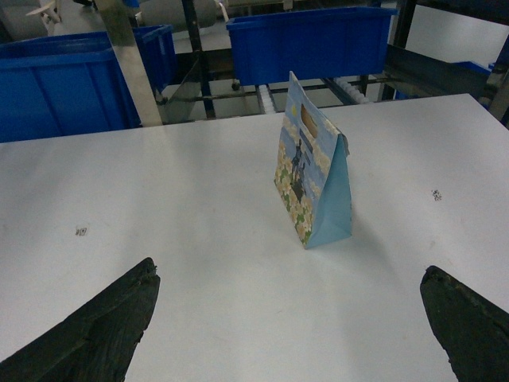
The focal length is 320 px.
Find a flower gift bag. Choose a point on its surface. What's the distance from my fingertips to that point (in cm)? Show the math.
Where the fingertips would meet: at (286, 268), depth: about 10.1 cm
Flower gift bag: at (312, 182), depth: about 31.7 cm
Forward = object depth - fingertip depth = 31.7 - 10.1 = 21.6 cm
Right of the fingertips: about 4.5 cm
Down from the fingertips: about -3.7 cm
Total distance = sqrt(forward^2 + right^2 + down^2) = sqrt(21.6^2 + 4.5^2 + (-3.7)^2) = 22.4 cm
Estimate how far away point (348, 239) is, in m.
0.365
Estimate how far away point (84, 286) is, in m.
0.351
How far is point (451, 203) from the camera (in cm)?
39.5
